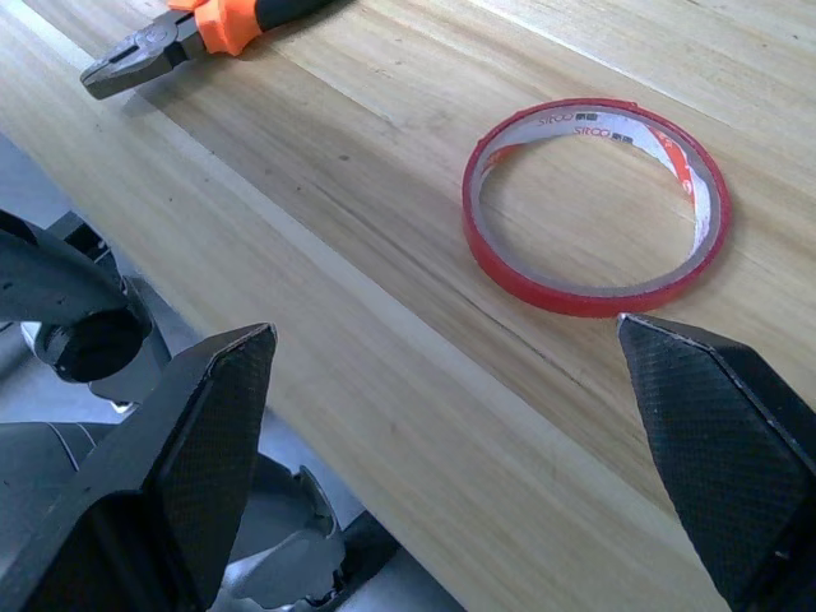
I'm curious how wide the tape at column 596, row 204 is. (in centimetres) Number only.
9.0
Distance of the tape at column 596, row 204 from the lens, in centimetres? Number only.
18.0
